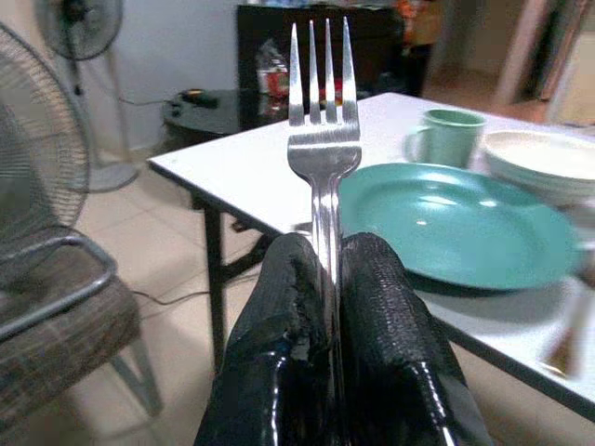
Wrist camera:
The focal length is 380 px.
Q1. Can you tell me which is farther away, the teal plate at (456, 224) or the fork at (323, 156)?
A1. the teal plate

Q2. How far away from the viewer does the green mug at (450, 135) sit?
A2. 47.5 cm

Q3. Work out which of the surface at (555, 304) and the surface at (585, 150) is closer to the camera.
A3. the surface at (555, 304)

Q4. How far does the camera sit from the white bowl at (539, 158)?
A4. 50.3 cm

